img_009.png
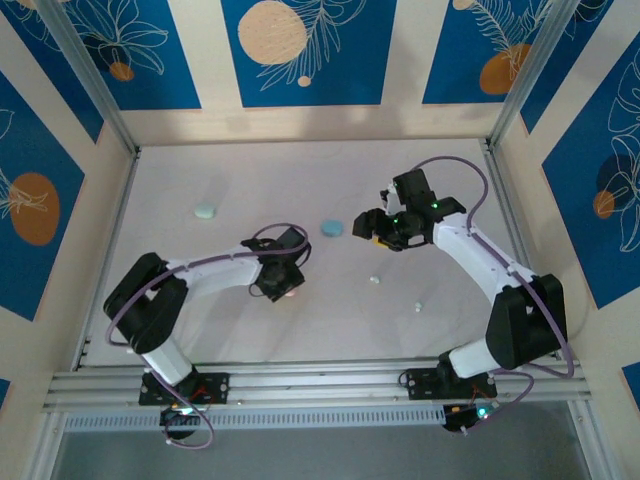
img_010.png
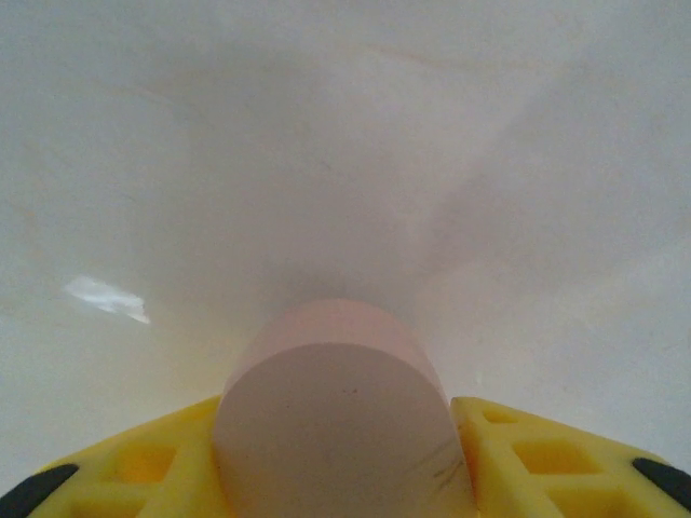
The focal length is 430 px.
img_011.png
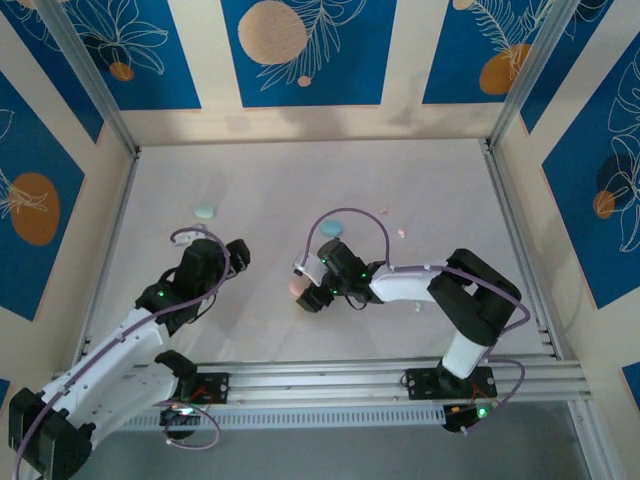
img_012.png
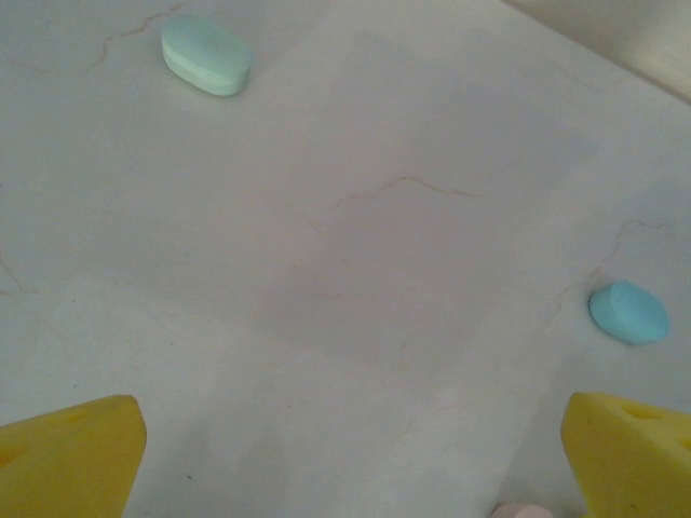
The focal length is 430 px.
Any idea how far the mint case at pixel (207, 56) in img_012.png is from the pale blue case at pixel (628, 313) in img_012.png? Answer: 35.1 cm
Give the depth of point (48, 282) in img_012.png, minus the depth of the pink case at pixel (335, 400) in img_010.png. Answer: 14.9 cm
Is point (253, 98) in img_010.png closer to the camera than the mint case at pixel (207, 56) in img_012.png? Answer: yep
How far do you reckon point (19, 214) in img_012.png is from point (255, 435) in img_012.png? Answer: 17.0 cm
